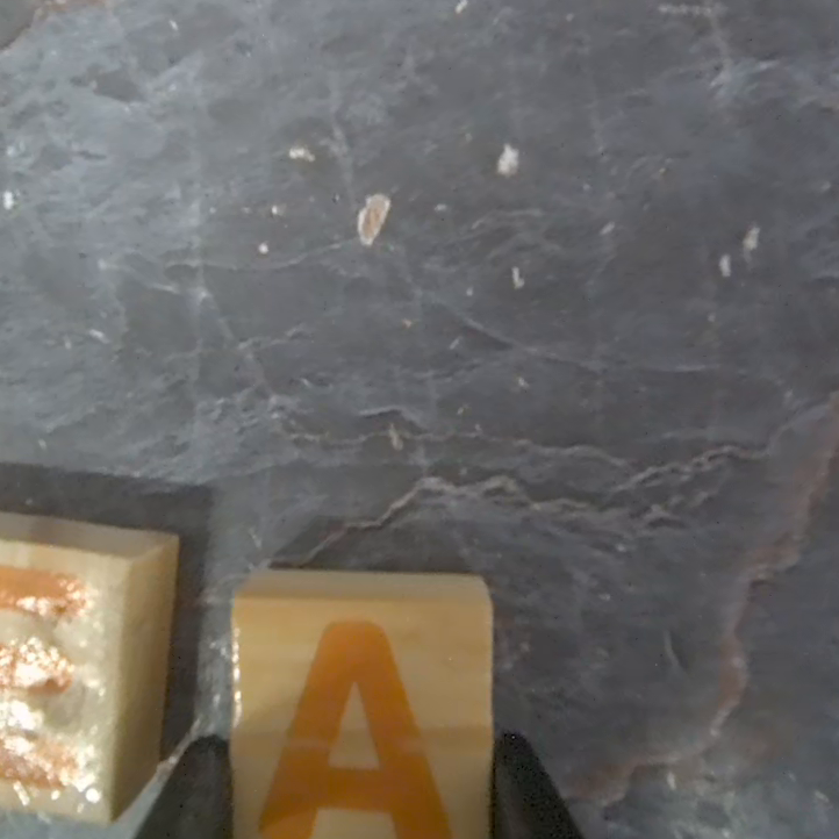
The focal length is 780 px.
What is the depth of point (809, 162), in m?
0.100
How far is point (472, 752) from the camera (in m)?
0.085
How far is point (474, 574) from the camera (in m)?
0.103
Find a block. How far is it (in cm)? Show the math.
Pixel: (364, 653)
Opposite edges: (235, 723), (492, 730)
Apparent size = sqrt((492 - 235)**2 + (730 - 723)**2) = 257 px
Real size ~ 2.8 cm
Depth = focal length * real size / apparent size = 780 * 2.8 / 257 = 8.5 cm
